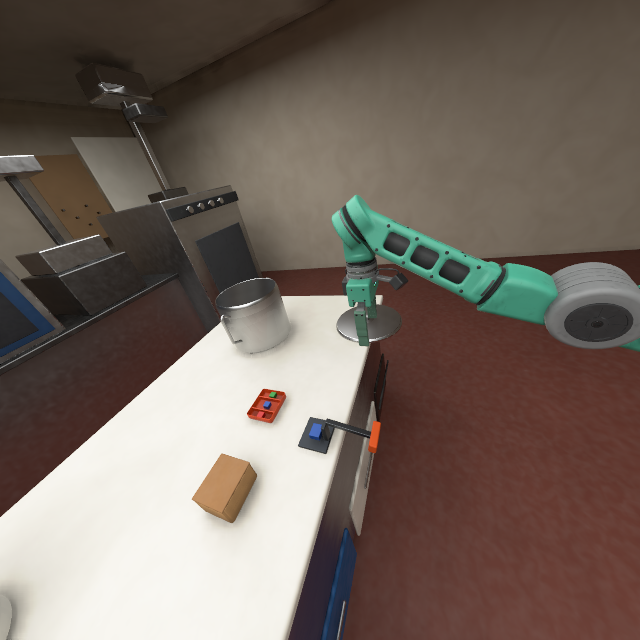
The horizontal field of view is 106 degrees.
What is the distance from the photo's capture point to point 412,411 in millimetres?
1832

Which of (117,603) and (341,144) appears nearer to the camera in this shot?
(117,603)

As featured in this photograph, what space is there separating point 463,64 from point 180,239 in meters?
3.69

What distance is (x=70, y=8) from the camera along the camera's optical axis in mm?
2054

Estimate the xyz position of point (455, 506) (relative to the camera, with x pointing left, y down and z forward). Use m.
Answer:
(-0.739, 1.017, 1.316)

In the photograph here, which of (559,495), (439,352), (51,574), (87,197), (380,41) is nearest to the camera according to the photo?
(51,574)

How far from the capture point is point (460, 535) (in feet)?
4.00

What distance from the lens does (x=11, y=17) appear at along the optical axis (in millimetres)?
2007

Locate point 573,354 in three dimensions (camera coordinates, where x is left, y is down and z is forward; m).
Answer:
(-2.067, 0.281, 1.967)

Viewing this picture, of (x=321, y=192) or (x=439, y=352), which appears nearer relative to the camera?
(x=439, y=352)

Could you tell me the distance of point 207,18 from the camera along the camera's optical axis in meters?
2.56

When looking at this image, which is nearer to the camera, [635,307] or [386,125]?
[635,307]

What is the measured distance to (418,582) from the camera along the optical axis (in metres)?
1.12

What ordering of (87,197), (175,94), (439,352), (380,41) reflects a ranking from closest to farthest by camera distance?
(439,352)
(380,41)
(87,197)
(175,94)

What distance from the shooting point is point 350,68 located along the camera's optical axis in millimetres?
3018

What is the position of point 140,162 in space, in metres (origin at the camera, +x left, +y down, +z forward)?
(3.144, -2.759, 4.226)

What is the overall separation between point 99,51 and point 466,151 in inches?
173.79

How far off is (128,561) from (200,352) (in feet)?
3.21

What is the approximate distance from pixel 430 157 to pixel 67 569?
4456 millimetres

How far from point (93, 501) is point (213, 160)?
4.99 meters

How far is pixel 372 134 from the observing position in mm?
3314

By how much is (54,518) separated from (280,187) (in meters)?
4.45

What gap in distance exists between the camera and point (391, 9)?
264.5cm
